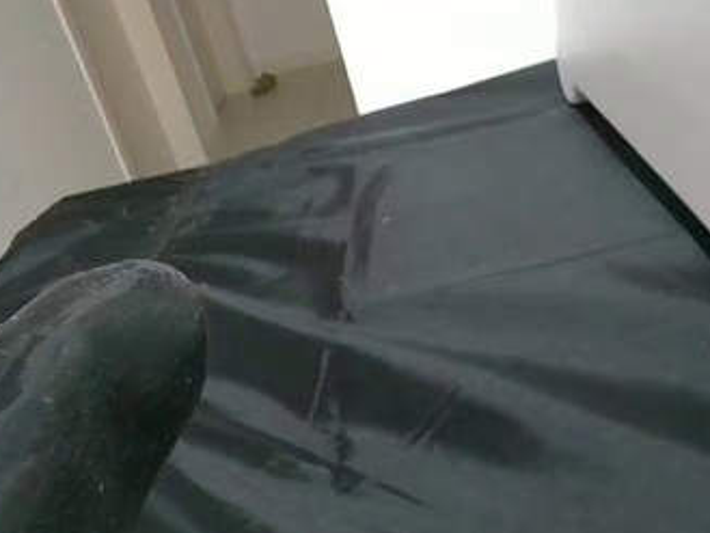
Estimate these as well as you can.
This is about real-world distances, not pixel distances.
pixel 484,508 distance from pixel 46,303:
0.248 metres
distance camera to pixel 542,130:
0.631 metres
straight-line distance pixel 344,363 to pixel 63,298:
0.332 metres
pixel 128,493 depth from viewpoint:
0.080 metres
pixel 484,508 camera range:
0.304 metres
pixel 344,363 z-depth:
0.411 metres
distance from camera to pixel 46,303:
0.082 metres
